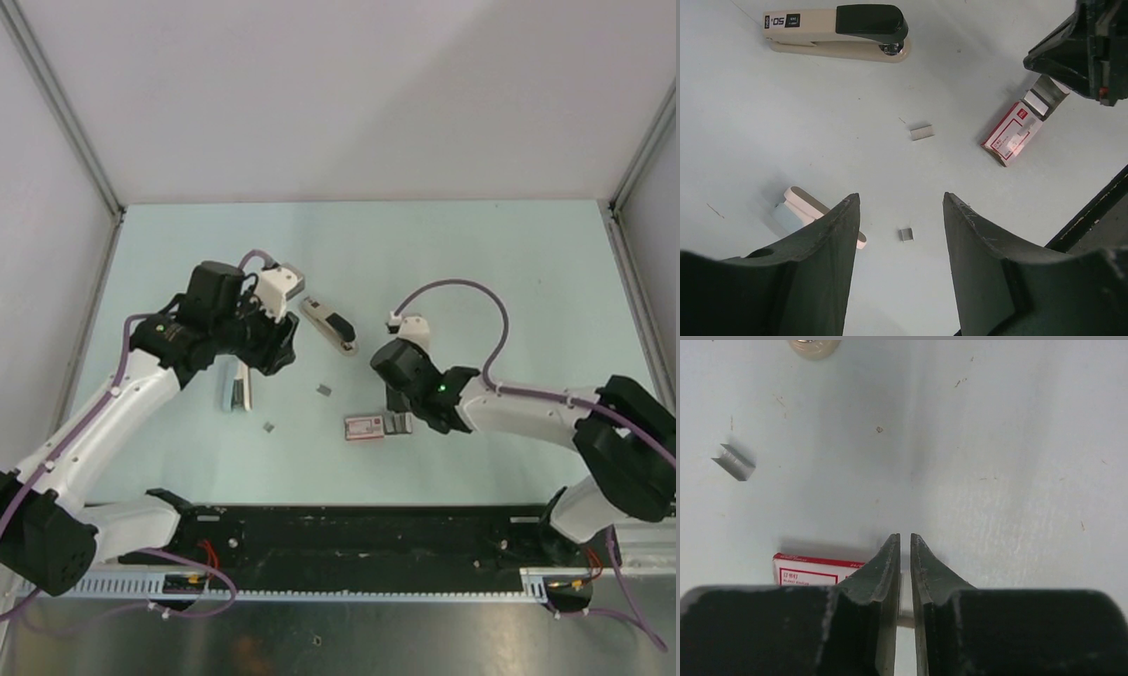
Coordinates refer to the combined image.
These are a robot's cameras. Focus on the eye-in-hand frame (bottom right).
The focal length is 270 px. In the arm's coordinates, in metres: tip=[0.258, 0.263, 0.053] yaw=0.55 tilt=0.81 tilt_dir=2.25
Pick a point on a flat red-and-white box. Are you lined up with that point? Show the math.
Flat red-and-white box: at (812, 568)
Spot straight below the gripper: (913, 530)
Offset right in the picture ≈ -0.068 m
Offset up in the picture ≈ -0.025 m
Picture right, in the arm's axes = (cos(yaw), sin(yaw)) = (cos(0.55), sin(0.55)) = (0.853, 0.523)
Picture up, in the arm's axes = (-sin(yaw), cos(yaw)) = (-0.523, 0.853)
Move = offset right × picture right + offset up × picture up = -0.068 × (0.853, 0.523) + (-0.025) × (-0.523, 0.853) = (-0.045, -0.057) m
Goal = tip + move = (0.258, 0.263) + (-0.045, -0.057) = (0.213, 0.206) m
Length of the move = √((-0.045)² + (-0.057)²) = 0.073 m
Lined up (within 0.02 m)? 0.073 ≥ 0.02, so no
